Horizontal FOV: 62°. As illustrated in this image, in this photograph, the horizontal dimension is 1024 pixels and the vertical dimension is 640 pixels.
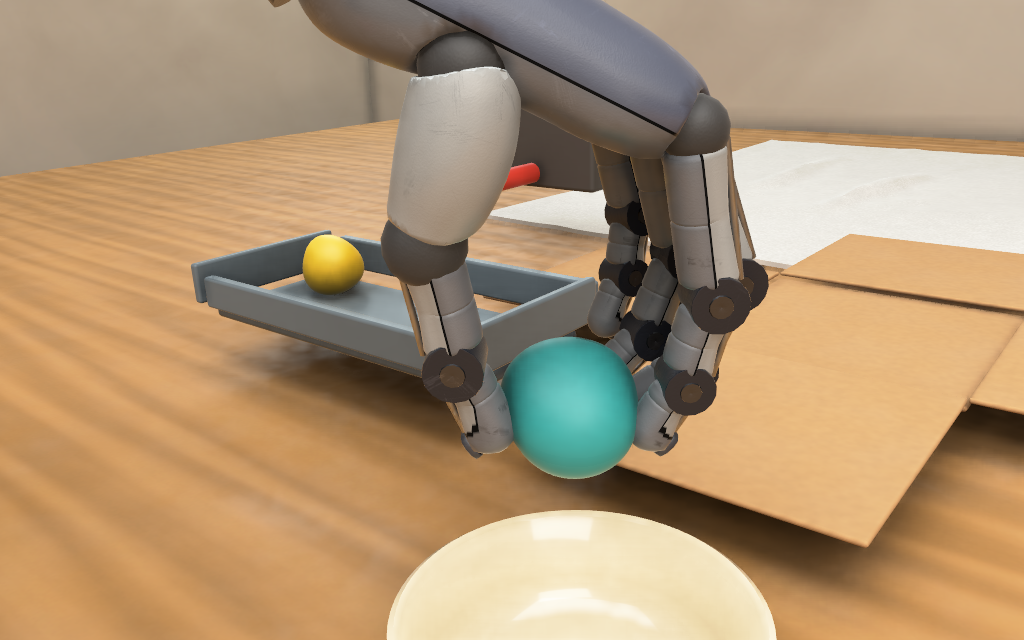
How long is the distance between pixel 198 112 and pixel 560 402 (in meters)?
1.880

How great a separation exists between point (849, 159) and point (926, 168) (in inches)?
4.55

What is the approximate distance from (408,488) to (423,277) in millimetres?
213

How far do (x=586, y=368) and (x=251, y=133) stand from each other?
1944mm

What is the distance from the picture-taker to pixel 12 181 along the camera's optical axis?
1343 mm

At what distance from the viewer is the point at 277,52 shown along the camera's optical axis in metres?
2.030

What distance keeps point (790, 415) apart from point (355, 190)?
2.832 feet

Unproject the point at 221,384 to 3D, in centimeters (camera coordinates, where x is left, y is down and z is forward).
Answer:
(18.2, 4.0, 53.4)

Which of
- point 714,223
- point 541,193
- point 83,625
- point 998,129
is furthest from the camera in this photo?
point 998,129

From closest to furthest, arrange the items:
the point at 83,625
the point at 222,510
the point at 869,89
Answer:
the point at 83,625
the point at 222,510
the point at 869,89

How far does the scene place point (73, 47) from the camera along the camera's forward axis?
1.671m

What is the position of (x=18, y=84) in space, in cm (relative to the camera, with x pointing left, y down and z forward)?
(92.9, -44.3, 160.7)

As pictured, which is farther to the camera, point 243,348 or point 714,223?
point 243,348

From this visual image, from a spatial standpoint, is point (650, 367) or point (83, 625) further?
point (83, 625)

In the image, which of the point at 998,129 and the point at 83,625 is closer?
the point at 83,625

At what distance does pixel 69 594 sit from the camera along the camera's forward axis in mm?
337

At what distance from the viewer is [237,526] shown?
379 millimetres

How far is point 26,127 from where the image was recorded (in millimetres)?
1631

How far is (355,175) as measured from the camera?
4.200 feet

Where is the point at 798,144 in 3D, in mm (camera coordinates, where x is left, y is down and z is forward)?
(-466, -285, 1387)

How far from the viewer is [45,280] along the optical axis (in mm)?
781

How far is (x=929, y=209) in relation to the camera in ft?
2.986

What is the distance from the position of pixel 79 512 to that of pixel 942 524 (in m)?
0.384
